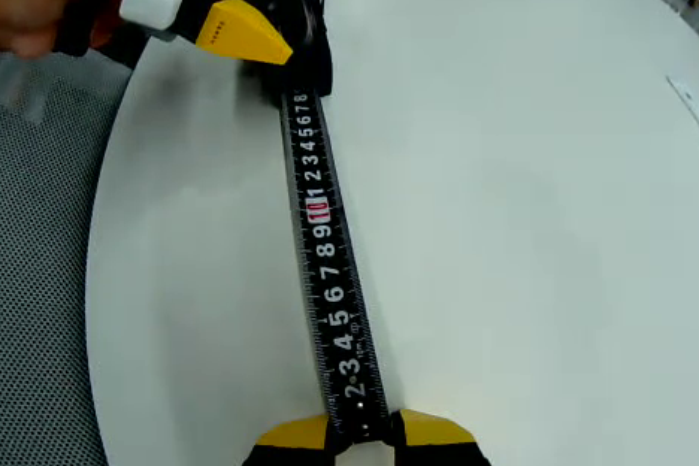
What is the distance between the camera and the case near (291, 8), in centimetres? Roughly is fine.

12 centimetres

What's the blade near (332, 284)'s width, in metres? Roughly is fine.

0.02 metres

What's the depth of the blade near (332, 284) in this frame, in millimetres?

128 millimetres

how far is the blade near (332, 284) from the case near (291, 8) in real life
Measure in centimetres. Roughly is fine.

14 centimetres

